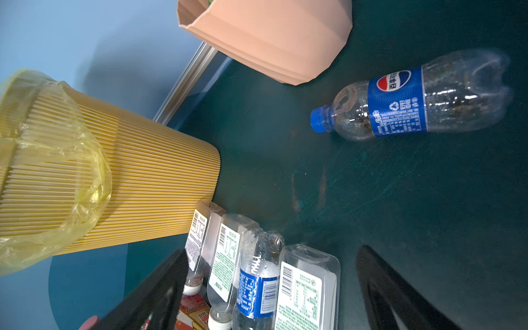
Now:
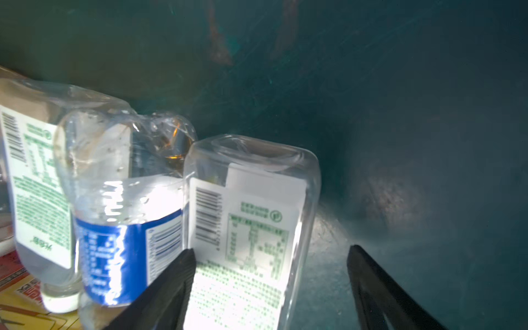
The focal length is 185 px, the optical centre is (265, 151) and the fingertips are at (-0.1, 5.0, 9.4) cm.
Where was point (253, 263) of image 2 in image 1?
[305, 308]
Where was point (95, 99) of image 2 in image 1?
[248, 222]
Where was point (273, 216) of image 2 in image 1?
[312, 282]
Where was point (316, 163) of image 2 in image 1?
[337, 262]
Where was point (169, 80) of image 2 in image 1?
[275, 216]
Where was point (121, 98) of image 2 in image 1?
[256, 222]
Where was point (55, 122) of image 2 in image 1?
[236, 231]
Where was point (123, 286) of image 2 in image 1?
[253, 307]
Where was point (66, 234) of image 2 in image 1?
[229, 282]
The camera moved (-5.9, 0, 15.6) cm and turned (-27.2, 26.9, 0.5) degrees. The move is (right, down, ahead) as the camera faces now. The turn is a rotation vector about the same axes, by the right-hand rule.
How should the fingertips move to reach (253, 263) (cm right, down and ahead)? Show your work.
Same point in image 1: (305, 308)
Lens distortion: small, but non-square pixels can throw off triangulation
Estimated depth: about 8.6 cm
Right of the camera: about -0.5 cm
Down from the camera: about 4.9 cm
Offset = (right, down, depth) - fingertips = (-0.5, 4.9, 8.6) - (-0.1, 5.0, 9.4) = (-0.4, -0.1, -0.8) cm
Would the fingertips close on that exact spot? yes
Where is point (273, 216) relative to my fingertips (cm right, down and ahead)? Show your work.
Same point in image 1: (312, 282)
Lens distortion: small
Without the rotation = (312, 282) rotated by (27.2, -26.9, -0.5) degrees = (222, 176)
Disparity in x = 222 - 273 = -51 px
Pixels from centre = 222 - 265 = -43 px
Depth = (focal length * move right - pixels from centre * move ahead) / disparity = (185 * (-5.9) - (-43) * 15.6) / (-51) = (-1091.5 - (-670.8)) / (-51) = -420.7 / (-51) = 8.2 cm
Right of the camera: about 0.4 cm
Down from the camera: about 2.7 cm
Offset = (right, down, depth) - fingertips = (0.4, 2.7, 8.2) - (-0.1, 5.0, 9.4) = (0.5, -2.3, -1.2) cm
Would the fingertips close on that exact spot? no
